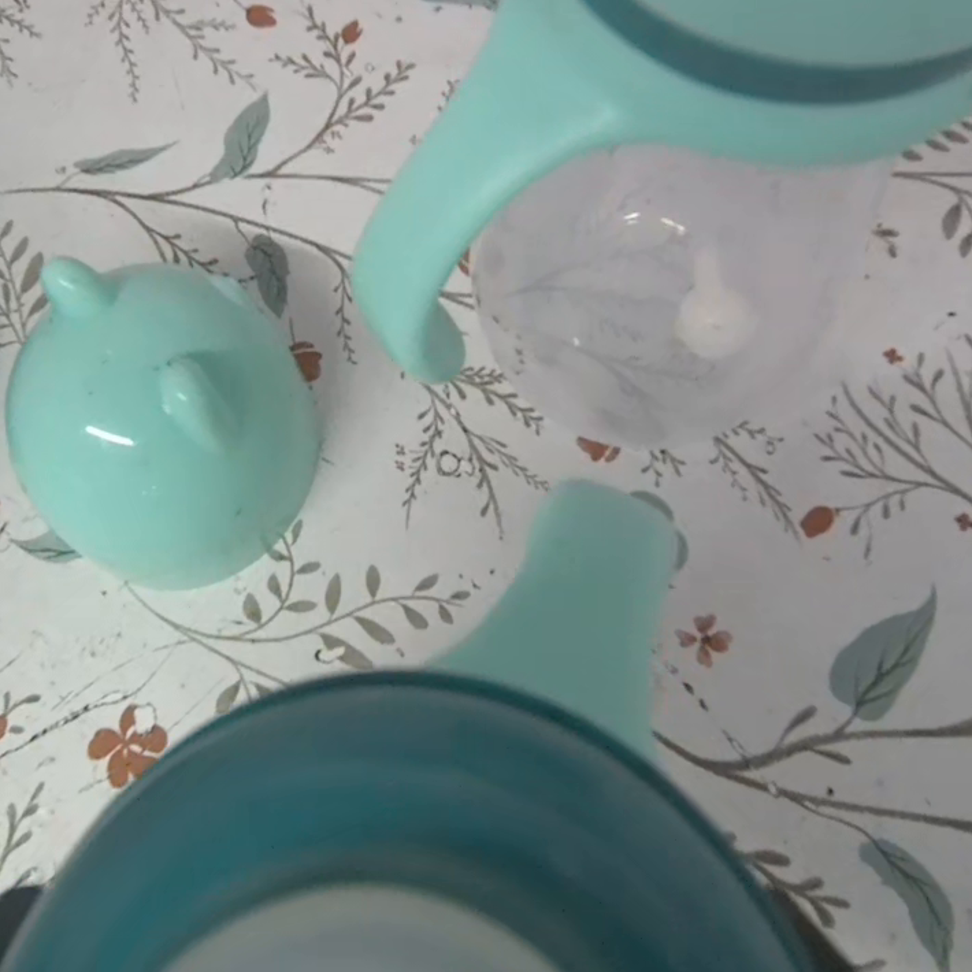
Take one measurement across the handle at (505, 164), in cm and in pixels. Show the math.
Real span ≈ 4.9 cm
Edge pixels: (390, 354), (570, 58)
Span in pixels = √((570 - 390)² + (354 - 58)²) = 346 px
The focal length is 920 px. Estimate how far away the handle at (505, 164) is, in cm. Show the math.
Distance from the camera = focal length × real span / span in pixels = 920 × 4.9 / 346 = 13.0 cm
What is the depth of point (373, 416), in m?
0.232
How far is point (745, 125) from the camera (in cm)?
10.6
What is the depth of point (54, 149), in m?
0.263
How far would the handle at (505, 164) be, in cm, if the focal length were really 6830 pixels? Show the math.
Distance from the camera = focal length × real span / span in pixels = 6830 × 4.9 / 346 = 96.7 cm
